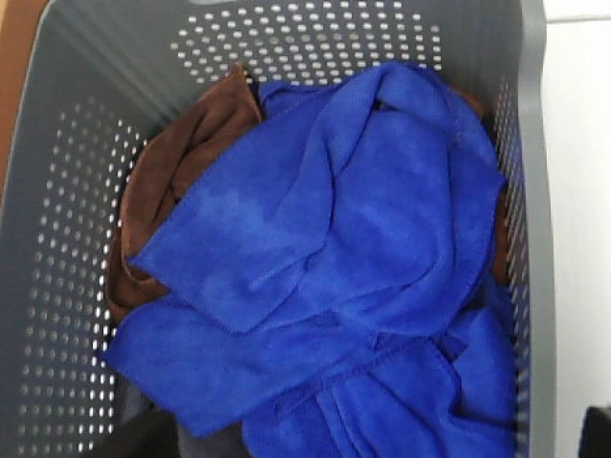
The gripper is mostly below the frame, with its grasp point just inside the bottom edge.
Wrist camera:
Give me the depth of the blue cloth at column 340, row 301. [m]
Answer:
Around 0.389 m.
Does the end effector have to travel left to line up with the blue cloth at column 340, row 301?
Answer:
Yes.
